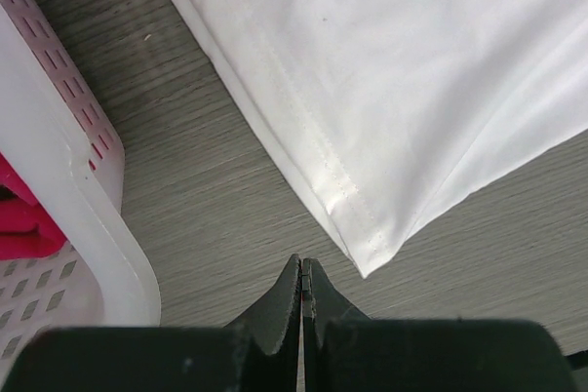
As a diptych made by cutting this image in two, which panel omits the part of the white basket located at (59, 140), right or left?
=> right
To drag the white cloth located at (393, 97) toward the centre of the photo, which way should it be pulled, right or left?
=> left
